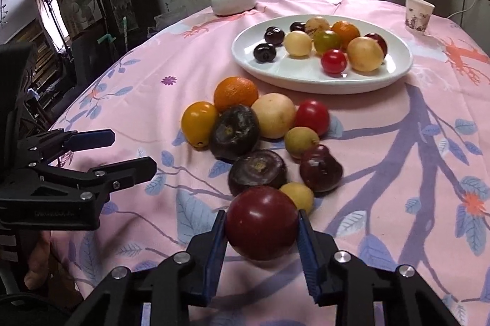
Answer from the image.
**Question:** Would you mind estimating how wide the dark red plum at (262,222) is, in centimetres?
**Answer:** about 4 cm

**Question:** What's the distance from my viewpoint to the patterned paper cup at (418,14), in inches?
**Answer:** about 12 in

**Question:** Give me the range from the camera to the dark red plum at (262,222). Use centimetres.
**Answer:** about 10 cm

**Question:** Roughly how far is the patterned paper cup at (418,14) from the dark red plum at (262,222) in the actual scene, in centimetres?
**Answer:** about 53 cm

